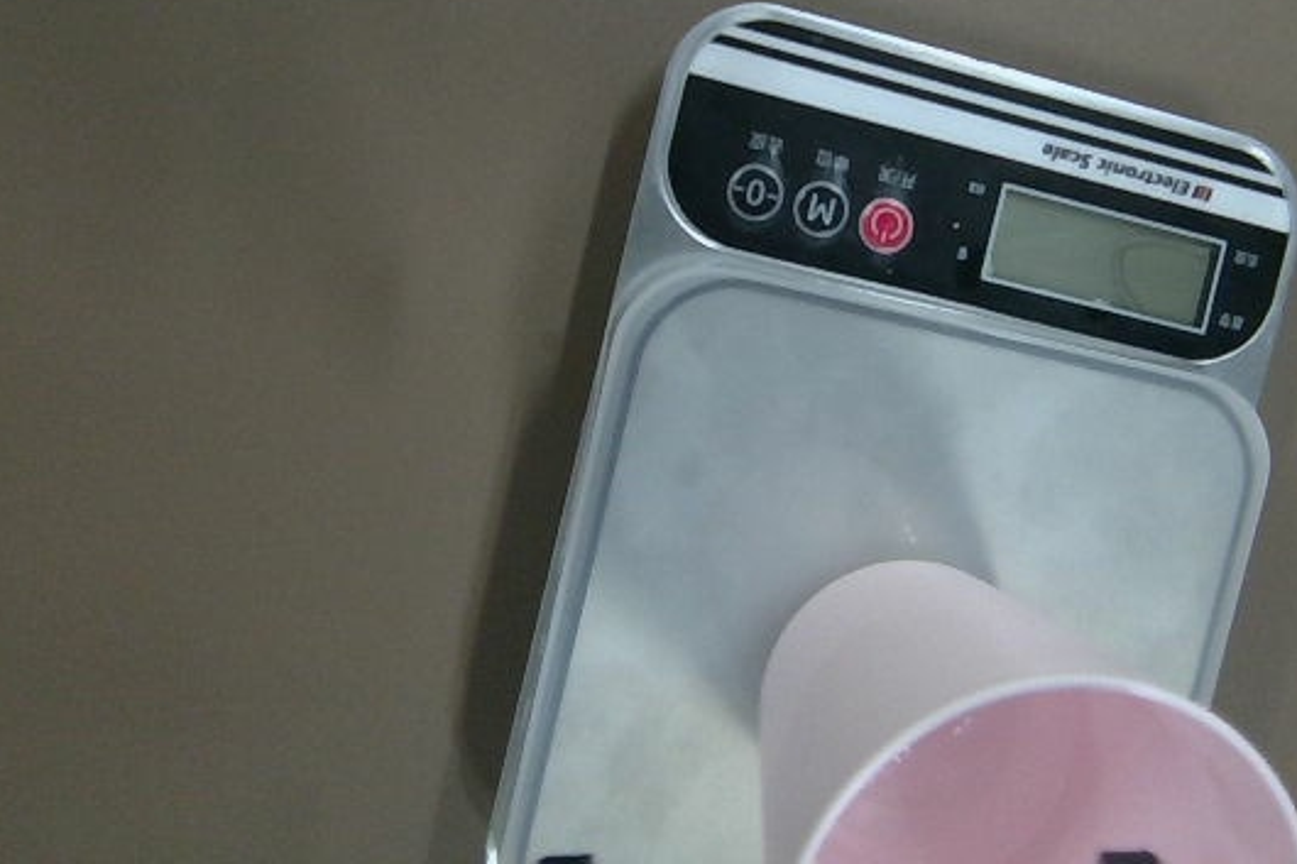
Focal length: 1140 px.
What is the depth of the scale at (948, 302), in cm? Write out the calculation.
Real size ≈ 14.5 cm
Edges: (589, 423), (1242, 576)
Size in pixels = √((1242 − 589)² + (576 − 423)²) = 671 px
Depth = focal length × real size / size in pixels = 1140 × 14.5 / 671 = 24.6 cm
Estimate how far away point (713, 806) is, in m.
0.232
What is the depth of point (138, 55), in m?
0.239
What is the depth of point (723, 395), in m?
0.225
